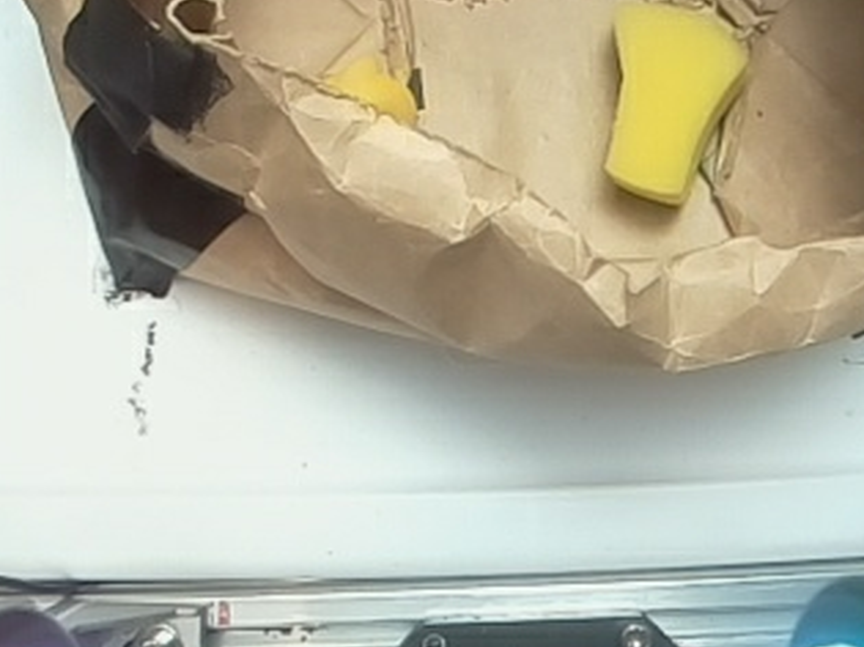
1. Tell me the distance from the camera to the sponge at 673,102. In centimeters, please.
It's roughly 26.9cm from the lens.
2. Looking at the picture, what's the actual width of the sponge at 673,102? In centimeters, please.
Maybe 3.3cm.
3. Whats the length of the sponge at 673,102
In centimeters, please.
Around 5.9cm long.
